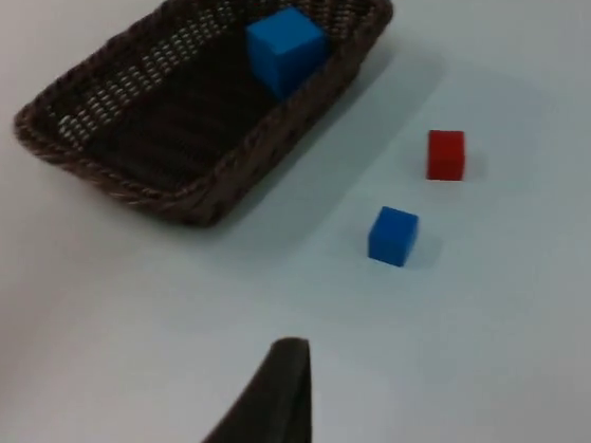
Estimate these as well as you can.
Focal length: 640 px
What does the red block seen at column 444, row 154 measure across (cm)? About 2.9 cm
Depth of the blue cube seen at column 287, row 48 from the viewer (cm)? About 53.5 cm
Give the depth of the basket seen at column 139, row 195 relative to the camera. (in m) About 0.438 m
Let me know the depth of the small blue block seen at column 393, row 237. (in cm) About 44.8 cm
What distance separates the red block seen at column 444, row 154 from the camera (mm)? About 500 mm
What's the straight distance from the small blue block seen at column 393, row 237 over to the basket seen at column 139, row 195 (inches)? About 6.9 in
